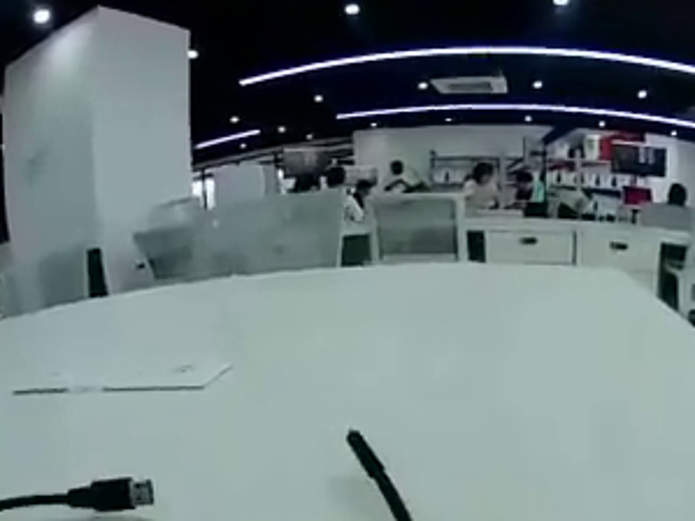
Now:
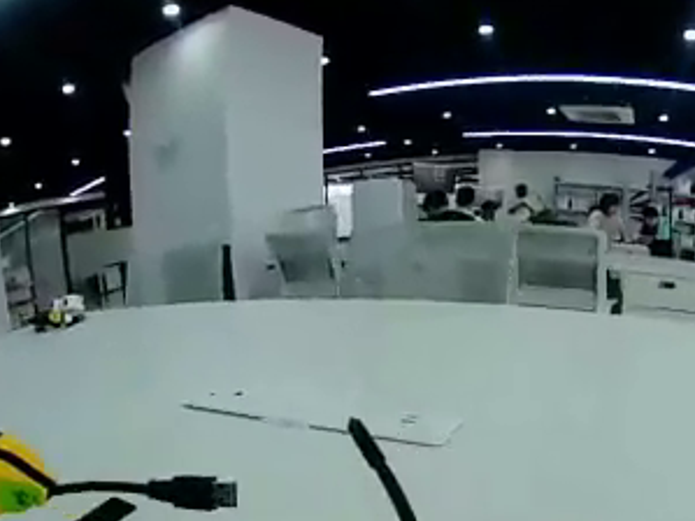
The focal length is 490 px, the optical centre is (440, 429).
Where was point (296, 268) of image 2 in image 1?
[165, 265]
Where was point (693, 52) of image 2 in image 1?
[564, 17]
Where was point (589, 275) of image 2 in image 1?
[450, 239]
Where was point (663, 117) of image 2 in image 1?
[537, 84]
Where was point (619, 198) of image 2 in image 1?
[494, 167]
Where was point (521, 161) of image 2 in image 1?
[397, 139]
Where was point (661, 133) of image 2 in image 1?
[536, 100]
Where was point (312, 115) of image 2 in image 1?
[179, 109]
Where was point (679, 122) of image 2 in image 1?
[554, 87]
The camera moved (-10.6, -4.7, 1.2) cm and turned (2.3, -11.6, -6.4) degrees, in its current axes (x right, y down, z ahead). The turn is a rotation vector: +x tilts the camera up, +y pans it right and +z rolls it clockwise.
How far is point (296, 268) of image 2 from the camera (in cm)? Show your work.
Match in image 1: (165, 265)
Lens distortion: too large to triangulate
Depth by eye ~ 255.9 cm
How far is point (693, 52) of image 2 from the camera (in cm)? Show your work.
Match in image 1: (564, 17)
Lens distortion: too large to triangulate
Depth by eye ~ 293.4 cm
